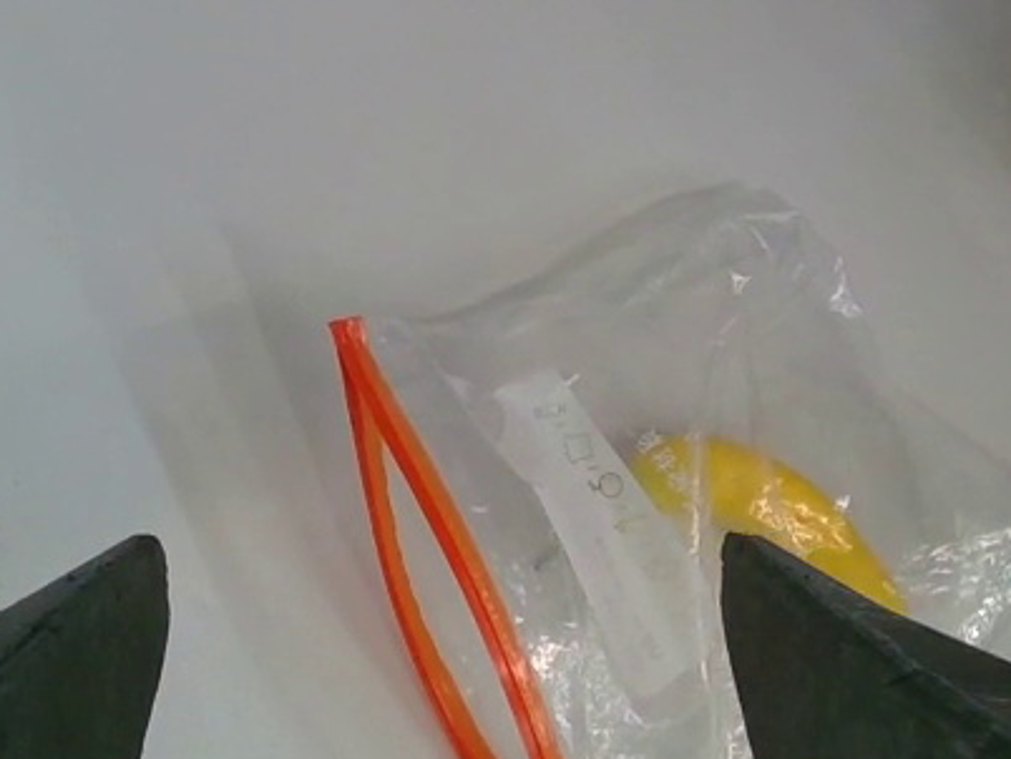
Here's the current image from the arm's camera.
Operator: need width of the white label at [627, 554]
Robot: The physical width of the white label at [627, 554] comes out to 35mm.
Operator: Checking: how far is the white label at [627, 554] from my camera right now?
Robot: The picture puts the white label at [627, 554] at a depth of 344mm.
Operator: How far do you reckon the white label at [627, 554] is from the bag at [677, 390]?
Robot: The straight-line distance between the white label at [627, 554] and the bag at [677, 390] is 106mm.
